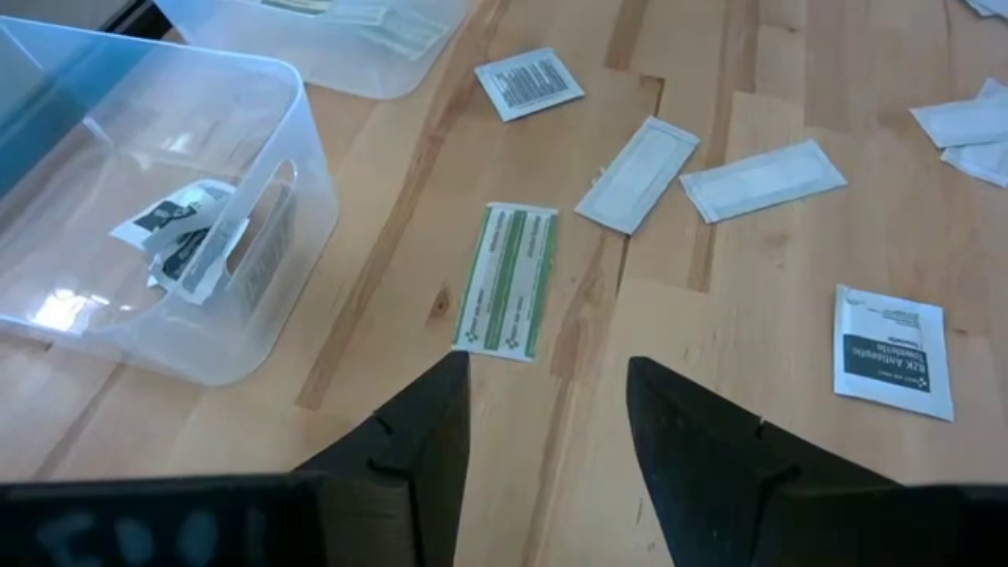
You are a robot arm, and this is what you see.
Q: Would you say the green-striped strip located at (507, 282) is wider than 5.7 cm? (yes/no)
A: no
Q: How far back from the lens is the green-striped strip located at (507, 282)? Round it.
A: 26 cm.
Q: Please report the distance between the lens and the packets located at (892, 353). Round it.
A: 24 cm.
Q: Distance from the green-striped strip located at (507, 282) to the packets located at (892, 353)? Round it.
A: I'd say 18 cm.
